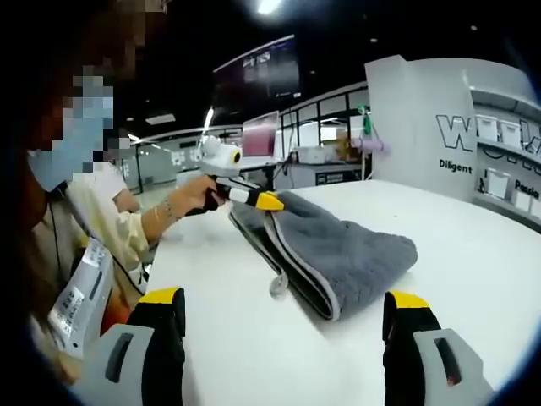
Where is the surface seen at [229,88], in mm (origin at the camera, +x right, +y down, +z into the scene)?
(-286, -692, 803)

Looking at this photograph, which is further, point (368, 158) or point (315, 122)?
point (315, 122)

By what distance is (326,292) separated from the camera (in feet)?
0.547

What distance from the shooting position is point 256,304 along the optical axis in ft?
0.651

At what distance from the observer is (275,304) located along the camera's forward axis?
0.644 feet

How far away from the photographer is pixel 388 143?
225.3 centimetres

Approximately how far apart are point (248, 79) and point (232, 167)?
712mm

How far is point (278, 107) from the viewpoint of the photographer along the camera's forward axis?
76.8cm

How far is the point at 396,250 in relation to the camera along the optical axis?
0.695ft

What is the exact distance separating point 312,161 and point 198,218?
2081 mm

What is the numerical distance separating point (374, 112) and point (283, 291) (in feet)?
9.939

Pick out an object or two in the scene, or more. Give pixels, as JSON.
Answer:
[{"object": "person", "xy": [93, 220]}]

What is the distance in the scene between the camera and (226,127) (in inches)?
216.39

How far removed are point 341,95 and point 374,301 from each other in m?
4.542

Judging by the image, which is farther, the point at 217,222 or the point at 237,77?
the point at 237,77

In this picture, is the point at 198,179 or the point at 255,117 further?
the point at 255,117

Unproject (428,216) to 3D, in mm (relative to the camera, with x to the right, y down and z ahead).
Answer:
(459, 17, 418)

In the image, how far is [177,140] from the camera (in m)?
5.082
